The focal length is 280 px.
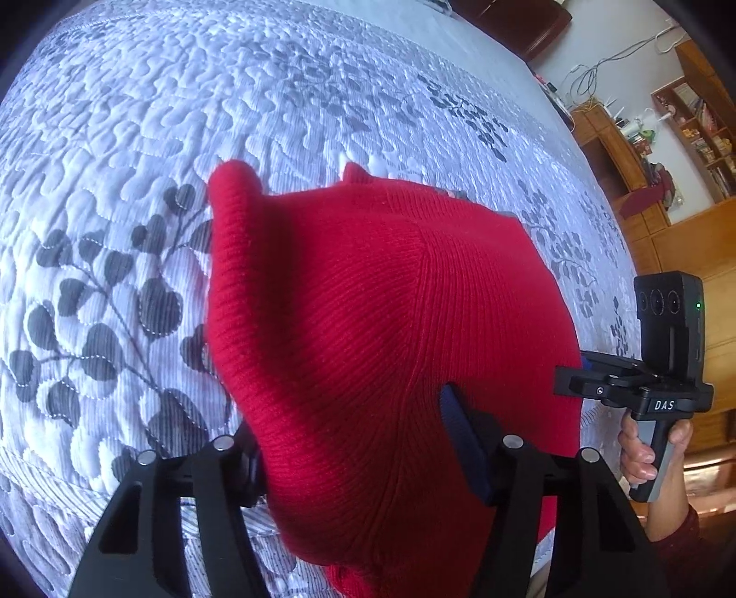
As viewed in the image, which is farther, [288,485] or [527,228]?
[527,228]

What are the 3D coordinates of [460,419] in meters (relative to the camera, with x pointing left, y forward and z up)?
(-0.033, 0.093, -0.038)

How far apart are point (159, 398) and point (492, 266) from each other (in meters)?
0.176

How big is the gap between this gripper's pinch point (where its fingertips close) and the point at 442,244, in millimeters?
79

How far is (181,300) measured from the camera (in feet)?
0.338

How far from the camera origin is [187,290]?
10.5cm

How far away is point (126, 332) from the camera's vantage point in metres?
0.084

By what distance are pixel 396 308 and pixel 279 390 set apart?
5.6 centimetres

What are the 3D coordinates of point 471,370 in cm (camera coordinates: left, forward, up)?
(-4.8, 12.3, -2.7)

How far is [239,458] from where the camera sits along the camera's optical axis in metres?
0.071

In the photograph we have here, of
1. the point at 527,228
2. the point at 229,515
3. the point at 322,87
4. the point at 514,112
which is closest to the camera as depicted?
the point at 229,515

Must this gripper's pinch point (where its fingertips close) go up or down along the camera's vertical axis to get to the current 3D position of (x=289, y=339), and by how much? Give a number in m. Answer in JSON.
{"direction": "up", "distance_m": 0.026}

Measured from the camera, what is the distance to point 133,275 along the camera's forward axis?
0.301 ft

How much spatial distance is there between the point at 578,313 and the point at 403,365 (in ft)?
1.026

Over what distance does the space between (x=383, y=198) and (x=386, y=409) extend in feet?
0.379

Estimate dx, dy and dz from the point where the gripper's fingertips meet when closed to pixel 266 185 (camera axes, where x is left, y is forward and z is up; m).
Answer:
(0.058, 0.013, 0.108)

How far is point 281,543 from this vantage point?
0.090 meters

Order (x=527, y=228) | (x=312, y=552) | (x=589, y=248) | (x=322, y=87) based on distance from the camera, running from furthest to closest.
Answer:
(x=589, y=248) > (x=527, y=228) > (x=322, y=87) > (x=312, y=552)

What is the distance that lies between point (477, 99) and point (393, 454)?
552mm

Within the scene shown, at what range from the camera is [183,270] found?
10.7 cm

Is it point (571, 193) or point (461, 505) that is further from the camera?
point (571, 193)

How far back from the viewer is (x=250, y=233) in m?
0.097

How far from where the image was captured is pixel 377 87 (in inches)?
9.62

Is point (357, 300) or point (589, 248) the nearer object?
point (357, 300)

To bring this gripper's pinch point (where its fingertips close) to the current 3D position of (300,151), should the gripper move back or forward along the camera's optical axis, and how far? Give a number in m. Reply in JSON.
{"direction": "forward", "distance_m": 0.030}

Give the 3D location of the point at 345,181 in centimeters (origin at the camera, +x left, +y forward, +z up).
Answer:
(1.3, 16.0, 8.0)

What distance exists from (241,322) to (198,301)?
1.55 inches
